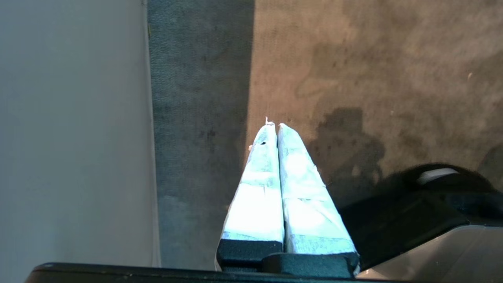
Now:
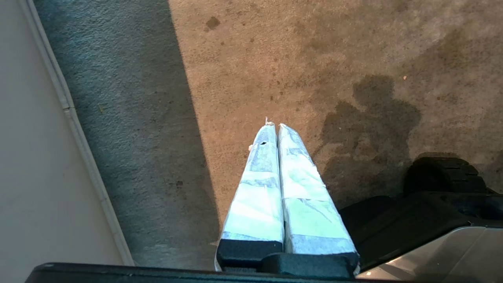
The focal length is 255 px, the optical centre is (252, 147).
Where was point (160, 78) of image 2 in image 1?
[225, 12]
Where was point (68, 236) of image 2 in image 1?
[125, 136]
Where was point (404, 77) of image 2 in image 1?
[470, 74]
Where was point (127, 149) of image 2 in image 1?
[165, 83]
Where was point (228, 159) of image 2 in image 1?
[270, 118]
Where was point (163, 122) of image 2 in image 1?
[214, 62]
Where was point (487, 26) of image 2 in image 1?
out of view
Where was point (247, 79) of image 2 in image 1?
[316, 37]
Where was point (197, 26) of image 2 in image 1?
out of view
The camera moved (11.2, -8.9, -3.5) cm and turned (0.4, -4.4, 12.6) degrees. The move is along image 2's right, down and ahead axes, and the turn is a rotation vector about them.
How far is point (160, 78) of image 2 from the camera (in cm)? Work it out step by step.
Same point in image 1: (225, 12)
Lens distortion: small
Without the rotation = (225, 12) rotated by (-0.4, 4.4, -12.6) degrees = (216, 22)
Parallax in x = 216 - 160 = 56 px
Pixels from centre = 216 - 252 = -36 px
Depth = (focal length · move right - pixels from centre · move ahead) / parallax = (255 · 11.2 - (-36) · (-3.5)) / 56 = (2856 - 126) / 56 = 2730 / 56 = 48.8 cm
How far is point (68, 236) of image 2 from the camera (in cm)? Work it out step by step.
Same point in image 1: (125, 136)
Lens distortion: small
Without the rotation = (125, 136) rotated by (-0.4, 4.4, -12.6) degrees = (149, 163)
Parallax in x = 149 - 68 = 81 px
Pixels from centre = 149 - 252 = -103 px
Depth = (focal length · move right - pixels from centre · move ahead) / parallax = (255 · 11.2 - (-103) · (-3.5)) / 81 = (2856 - 360.5) / 81 = 2495.5 / 81 = 30.8 cm
